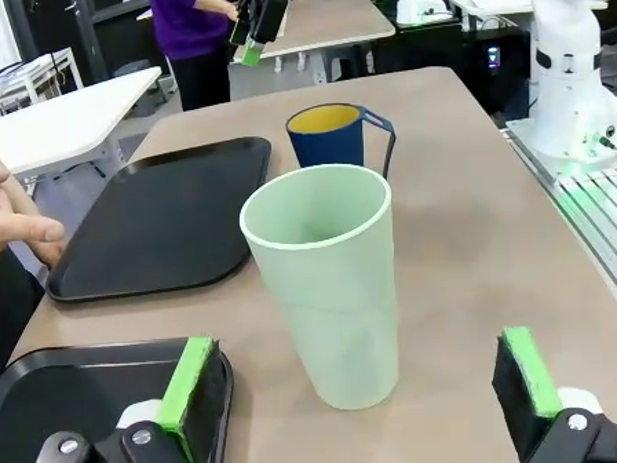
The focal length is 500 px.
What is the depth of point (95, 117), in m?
1.100
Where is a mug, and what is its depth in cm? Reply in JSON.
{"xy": [329, 137], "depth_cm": 47.3}
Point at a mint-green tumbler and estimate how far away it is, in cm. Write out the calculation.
Position in the image: (318, 225)
Edge pixels: (271, 290), (395, 284)
Apparent size = sqrt((395 - 271)^2 + (290 - 284)^2) = 124 px
Physical size ≈ 7.5 cm
Depth = focal length * physical size / apparent size = 500 * 7.5 / 124 = 30.2 cm
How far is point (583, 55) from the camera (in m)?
0.744
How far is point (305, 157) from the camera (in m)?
0.494
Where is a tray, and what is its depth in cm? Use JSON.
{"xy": [161, 226], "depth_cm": 59.3}
